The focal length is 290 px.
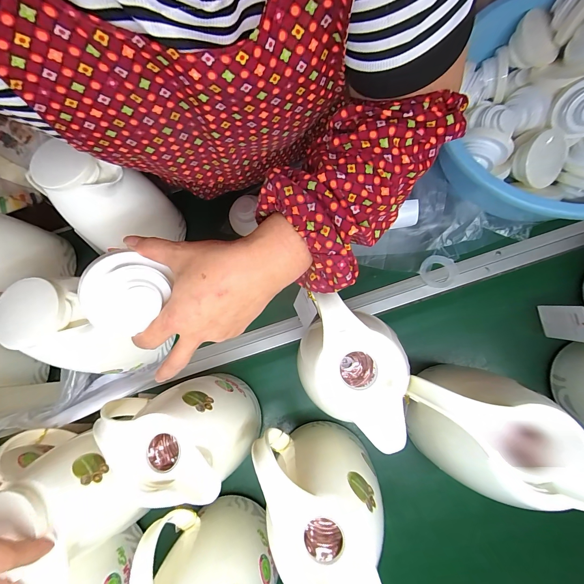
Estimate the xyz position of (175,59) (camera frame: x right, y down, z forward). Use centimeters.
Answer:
(-7.9, -15.7, 19.4)

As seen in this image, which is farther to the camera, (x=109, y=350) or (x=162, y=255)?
(x=109, y=350)

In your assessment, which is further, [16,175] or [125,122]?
[16,175]

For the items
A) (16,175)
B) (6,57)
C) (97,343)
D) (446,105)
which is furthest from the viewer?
(16,175)

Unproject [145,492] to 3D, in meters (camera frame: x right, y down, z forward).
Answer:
(-0.153, 0.210, 0.301)

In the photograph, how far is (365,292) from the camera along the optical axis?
52.0 cm

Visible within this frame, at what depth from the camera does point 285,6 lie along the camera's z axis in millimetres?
187

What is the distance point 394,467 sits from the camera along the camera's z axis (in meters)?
0.45

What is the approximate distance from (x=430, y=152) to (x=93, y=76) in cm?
27.3

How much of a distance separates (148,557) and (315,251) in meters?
0.37

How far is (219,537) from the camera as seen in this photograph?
38.3 centimetres

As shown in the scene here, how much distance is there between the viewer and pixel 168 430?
32.2cm

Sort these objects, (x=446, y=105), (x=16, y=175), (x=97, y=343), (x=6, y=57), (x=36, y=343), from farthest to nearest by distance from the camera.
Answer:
(x=16, y=175)
(x=97, y=343)
(x=36, y=343)
(x=446, y=105)
(x=6, y=57)

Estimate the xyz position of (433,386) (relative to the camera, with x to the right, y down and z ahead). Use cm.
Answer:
(15.5, 10.3, 31.6)

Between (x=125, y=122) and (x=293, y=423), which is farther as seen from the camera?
(x=293, y=423)

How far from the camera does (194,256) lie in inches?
9.44

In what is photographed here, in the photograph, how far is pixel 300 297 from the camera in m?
0.44

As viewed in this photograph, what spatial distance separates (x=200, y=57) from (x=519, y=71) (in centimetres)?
54.6

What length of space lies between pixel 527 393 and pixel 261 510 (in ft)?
1.30

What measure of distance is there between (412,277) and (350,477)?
1.061 ft

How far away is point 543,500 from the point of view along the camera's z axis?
25.5cm

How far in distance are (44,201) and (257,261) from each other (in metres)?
1.01

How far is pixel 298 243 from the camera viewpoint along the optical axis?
0.24 meters
